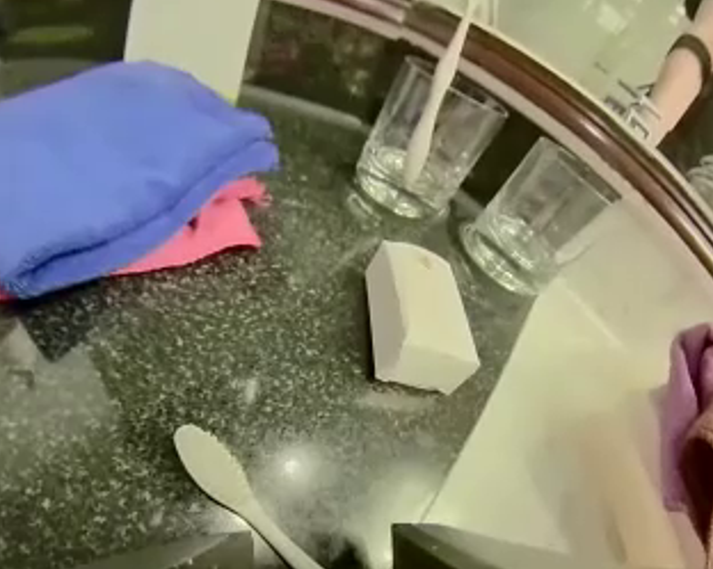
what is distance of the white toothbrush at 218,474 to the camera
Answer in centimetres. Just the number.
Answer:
9.3
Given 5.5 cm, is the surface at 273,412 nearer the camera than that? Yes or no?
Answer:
No
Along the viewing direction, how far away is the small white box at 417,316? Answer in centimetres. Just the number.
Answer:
14.4
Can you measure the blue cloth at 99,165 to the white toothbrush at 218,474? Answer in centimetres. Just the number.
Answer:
14.8
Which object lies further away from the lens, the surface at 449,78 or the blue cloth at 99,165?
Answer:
surface at 449,78
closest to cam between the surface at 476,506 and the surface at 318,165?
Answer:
surface at 476,506
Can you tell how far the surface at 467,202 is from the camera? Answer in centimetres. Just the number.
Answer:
32.6
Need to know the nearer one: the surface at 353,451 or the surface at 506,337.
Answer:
surface at 353,451
